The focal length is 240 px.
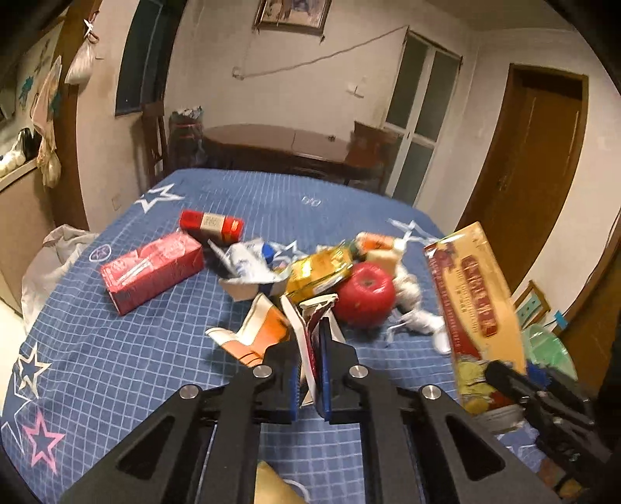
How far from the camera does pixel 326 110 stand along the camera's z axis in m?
1.697

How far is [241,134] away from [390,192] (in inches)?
64.22

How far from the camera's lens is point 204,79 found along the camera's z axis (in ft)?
4.729

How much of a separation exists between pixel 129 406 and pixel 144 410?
1.7 centimetres

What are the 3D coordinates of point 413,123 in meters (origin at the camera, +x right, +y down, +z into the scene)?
(0.971, -1.328, 1.797)

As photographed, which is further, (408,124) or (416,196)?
(416,196)

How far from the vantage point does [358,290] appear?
0.243 metres

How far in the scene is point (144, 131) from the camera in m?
1.078

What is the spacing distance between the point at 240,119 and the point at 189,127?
1.500 ft

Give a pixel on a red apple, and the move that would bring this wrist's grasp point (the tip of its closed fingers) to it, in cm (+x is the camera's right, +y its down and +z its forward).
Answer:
(365, 293), offset (5.7, -0.6, 11.0)

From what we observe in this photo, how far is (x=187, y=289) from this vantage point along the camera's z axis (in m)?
0.257

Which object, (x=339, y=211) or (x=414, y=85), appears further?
(x=414, y=85)

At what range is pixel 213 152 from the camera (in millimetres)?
915

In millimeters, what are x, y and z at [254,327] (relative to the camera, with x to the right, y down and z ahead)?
(-48, 54, 199)

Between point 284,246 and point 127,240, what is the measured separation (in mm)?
261

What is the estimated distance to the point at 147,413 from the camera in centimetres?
13.6

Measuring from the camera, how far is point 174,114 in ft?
4.634

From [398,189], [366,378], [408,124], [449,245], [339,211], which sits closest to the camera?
[366,378]

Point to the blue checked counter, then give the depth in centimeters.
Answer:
(117, 349), 16.9 centimeters
